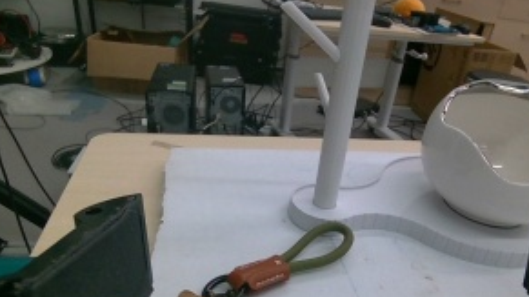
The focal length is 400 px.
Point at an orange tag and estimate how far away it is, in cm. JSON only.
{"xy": [262, 274], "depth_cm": 25.4}
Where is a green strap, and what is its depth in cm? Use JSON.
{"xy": [331, 226], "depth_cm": 30.8}
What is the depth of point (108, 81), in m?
2.338
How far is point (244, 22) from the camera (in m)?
2.537
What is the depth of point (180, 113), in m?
1.478
